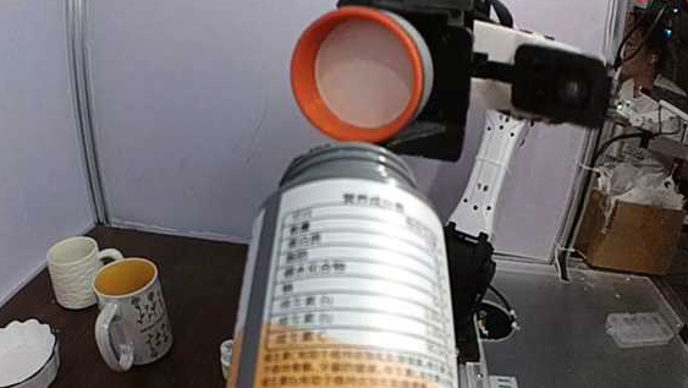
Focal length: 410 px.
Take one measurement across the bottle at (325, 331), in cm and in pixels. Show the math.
Actual span ≈ 4.5 cm
Endpoints: (235, 331), (453, 331)
Apparent span = 453 - 235 = 218 px
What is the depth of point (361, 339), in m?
0.069
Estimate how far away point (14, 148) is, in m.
0.593
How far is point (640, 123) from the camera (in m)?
0.582
